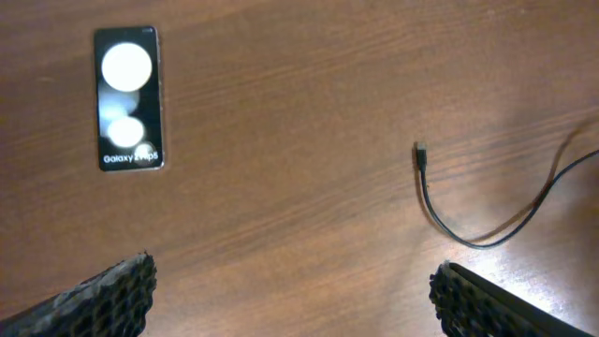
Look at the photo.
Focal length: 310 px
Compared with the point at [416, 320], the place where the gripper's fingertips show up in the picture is higher.
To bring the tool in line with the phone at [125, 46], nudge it left.
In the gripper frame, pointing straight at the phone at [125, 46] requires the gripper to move up.
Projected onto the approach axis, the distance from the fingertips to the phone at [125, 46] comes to 31 cm.
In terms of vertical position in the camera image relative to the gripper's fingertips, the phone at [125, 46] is further up.
